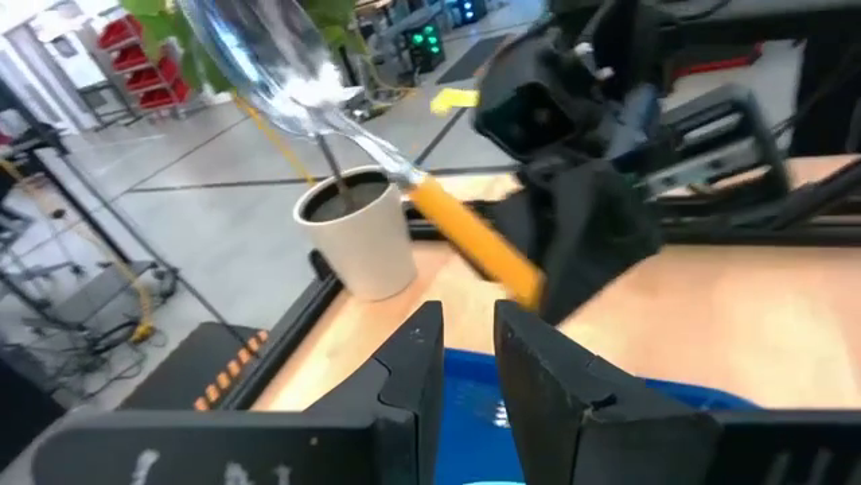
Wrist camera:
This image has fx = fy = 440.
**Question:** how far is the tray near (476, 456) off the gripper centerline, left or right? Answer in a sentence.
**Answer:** The lateral offset of the tray near (476, 456) from the gripper fingertips is 2.5 cm to the right.

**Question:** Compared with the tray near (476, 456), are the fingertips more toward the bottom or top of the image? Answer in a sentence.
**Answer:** The fingertips are closer to the top edge than the tray near (476, 456).

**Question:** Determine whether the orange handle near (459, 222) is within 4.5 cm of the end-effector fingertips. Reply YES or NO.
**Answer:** NO

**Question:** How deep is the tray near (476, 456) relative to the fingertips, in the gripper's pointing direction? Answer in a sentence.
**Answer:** The axial distance from the jaws to the tray near (476, 456) is 18.3 cm.

